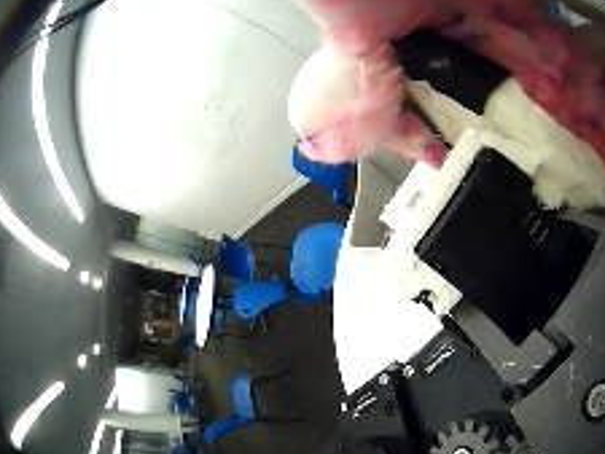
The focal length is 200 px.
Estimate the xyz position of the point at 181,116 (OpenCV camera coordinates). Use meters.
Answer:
(-1.201, -1.081, 1.709)

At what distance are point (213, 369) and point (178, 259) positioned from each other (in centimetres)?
303.7

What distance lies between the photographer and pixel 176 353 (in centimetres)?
532.4

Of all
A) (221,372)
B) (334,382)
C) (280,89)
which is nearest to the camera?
(334,382)

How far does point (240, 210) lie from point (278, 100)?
202.8 centimetres

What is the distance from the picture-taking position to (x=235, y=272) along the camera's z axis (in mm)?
1799

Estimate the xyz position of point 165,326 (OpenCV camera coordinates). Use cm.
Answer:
(-459.1, 309.8, 550.1)

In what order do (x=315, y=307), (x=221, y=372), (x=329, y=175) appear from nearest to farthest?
1. (x=329, y=175)
2. (x=315, y=307)
3. (x=221, y=372)

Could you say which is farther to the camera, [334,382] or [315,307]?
[315,307]

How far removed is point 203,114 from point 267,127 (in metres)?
0.639

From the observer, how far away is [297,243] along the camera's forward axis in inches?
55.44

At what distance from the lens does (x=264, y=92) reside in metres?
1.547

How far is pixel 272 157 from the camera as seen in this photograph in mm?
2250

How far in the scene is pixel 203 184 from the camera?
2.654 meters

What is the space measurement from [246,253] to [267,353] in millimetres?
1248

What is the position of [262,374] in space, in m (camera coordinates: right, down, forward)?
(-0.544, 1.772, 2.079)

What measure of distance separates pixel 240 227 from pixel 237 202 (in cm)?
78.8

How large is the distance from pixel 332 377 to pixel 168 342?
259.90 inches

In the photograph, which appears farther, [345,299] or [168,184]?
[168,184]

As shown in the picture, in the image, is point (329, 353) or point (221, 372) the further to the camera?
point (221, 372)

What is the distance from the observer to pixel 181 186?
8.787 ft

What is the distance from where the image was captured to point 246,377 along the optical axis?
5.003ft

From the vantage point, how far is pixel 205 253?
4.942 meters
